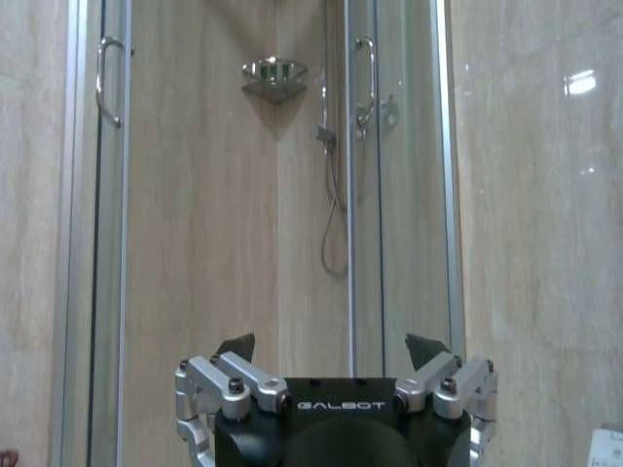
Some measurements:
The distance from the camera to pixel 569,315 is 754 millimetres.
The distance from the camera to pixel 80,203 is 1013 millimetres.
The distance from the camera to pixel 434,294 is 991 millimetres.
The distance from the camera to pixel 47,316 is 971 millimetres.
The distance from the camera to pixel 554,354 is 775 millimetres.
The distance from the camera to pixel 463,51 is 969 millimetres.
